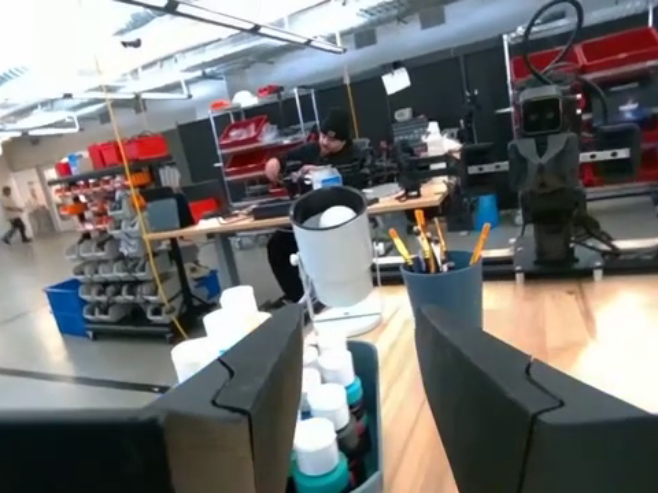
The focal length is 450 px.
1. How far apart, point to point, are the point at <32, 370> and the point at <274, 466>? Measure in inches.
About 140.7 inches apart.
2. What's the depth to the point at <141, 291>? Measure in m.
Its depth is about 2.969 meters.
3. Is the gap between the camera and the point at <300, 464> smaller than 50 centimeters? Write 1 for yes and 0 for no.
1
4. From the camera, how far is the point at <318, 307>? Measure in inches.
Its depth is about 27.3 inches.
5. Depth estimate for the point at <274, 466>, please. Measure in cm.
That's 7.5 centimeters.
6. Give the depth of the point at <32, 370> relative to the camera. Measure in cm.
292.8 centimeters from the camera.
